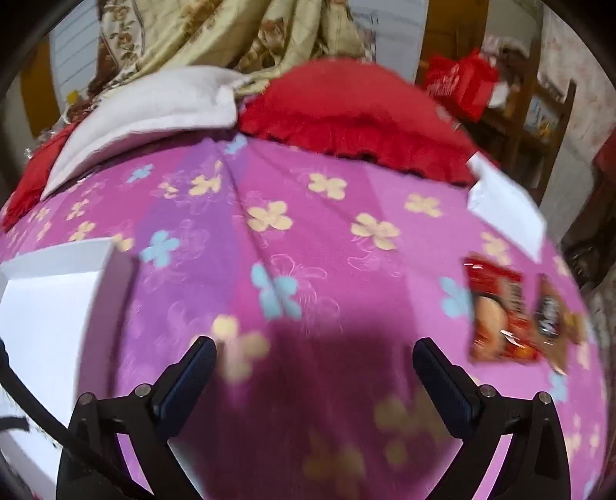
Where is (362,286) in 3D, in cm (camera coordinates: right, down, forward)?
(3.6, 0.9, 16.1)

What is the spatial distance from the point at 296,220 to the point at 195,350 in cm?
12.6

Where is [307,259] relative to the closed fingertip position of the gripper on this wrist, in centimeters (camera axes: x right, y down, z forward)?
(-0.3, -4.6, 3.6)

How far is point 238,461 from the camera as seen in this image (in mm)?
91

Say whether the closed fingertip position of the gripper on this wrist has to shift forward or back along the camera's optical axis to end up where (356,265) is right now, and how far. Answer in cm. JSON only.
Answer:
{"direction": "forward", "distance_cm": 4.1}

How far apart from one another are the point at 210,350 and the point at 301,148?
239 millimetres

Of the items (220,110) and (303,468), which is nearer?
(303,468)

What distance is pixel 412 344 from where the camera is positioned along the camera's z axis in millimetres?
139

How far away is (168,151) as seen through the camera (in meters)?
0.25

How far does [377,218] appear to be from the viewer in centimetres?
19.8

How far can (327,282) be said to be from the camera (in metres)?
0.16

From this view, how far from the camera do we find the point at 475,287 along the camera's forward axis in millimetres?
162

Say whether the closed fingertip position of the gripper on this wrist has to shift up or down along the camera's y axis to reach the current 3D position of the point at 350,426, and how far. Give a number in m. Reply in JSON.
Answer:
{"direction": "down", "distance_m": 0.047}

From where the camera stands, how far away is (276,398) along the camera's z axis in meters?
0.11

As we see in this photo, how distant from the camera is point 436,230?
0.20 meters

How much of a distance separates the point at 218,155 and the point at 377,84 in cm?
21.8

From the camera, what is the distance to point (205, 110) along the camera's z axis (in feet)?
0.71

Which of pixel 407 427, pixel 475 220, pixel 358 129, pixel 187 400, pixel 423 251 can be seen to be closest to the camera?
pixel 187 400

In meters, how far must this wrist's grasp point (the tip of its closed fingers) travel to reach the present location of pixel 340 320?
0.02

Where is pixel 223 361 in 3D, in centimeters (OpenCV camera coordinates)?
(-4.9, 5.0, 12.1)

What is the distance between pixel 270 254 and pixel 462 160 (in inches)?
9.45

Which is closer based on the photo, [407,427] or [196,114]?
[407,427]

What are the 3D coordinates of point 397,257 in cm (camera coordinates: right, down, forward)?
(6.8, -1.2, 17.6)

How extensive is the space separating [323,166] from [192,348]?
214 millimetres

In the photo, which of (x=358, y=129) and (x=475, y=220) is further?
(x=358, y=129)

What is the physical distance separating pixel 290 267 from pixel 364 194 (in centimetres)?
11.1

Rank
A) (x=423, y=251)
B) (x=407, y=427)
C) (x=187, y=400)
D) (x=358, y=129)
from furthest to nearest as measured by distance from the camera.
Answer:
1. (x=358, y=129)
2. (x=423, y=251)
3. (x=407, y=427)
4. (x=187, y=400)
